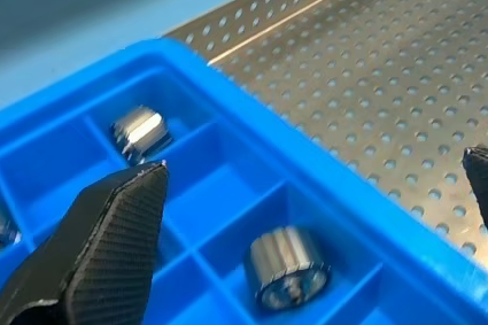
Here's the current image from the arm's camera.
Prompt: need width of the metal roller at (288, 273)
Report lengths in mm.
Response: roughly 33 millimetres

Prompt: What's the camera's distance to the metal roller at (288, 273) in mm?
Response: Depth: 179 millimetres.

